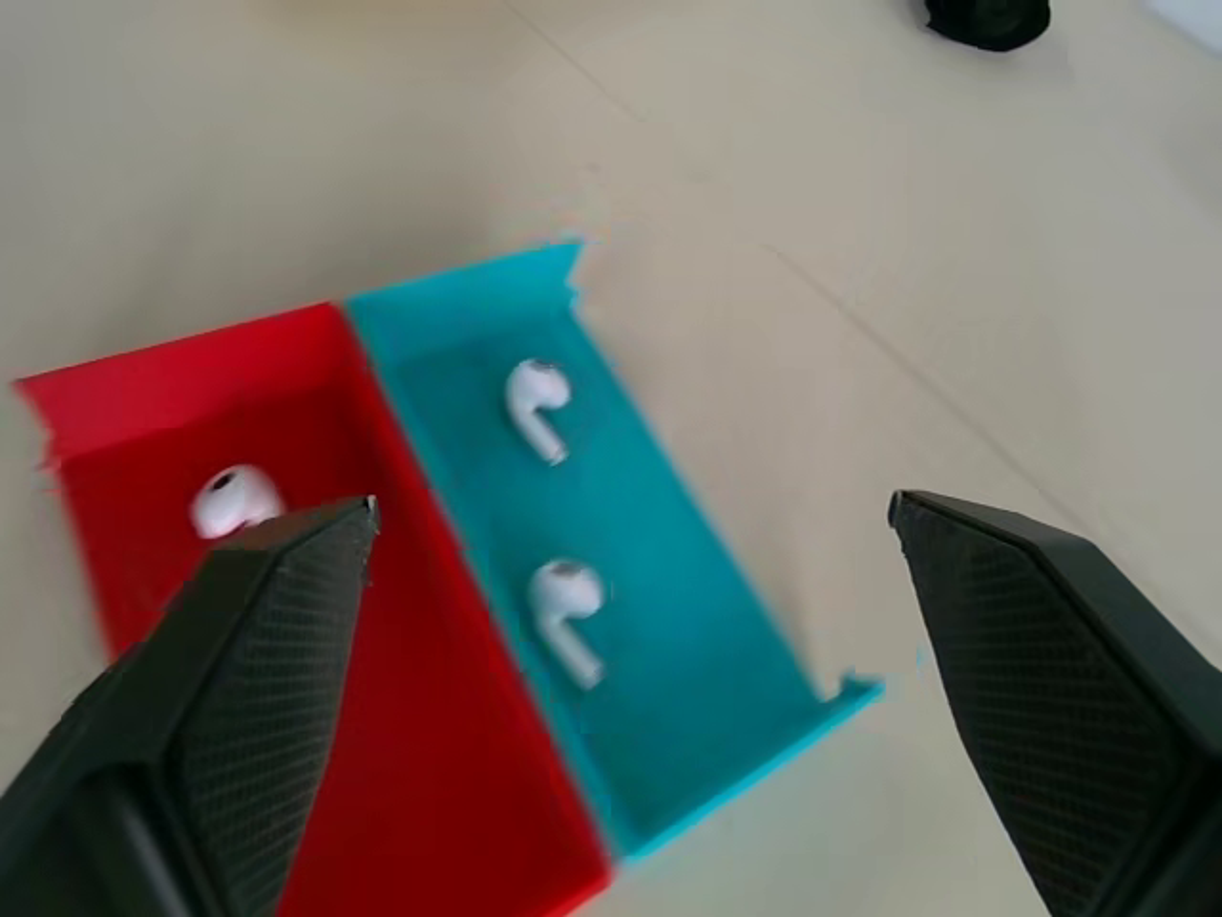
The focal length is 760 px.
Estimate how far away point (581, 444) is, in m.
0.242
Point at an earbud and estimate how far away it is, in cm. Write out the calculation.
Position in the image: (537, 386)
Opposite edges: (538, 362), (538, 453)
Span in the image = 453 - 362 = 91 px
Actual span ≈ 2.8 cm
Distance = focal length * actual span / span in the image = 760 * 2.8 / 91 = 23.4 cm
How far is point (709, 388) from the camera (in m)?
0.272
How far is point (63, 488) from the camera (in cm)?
20.1
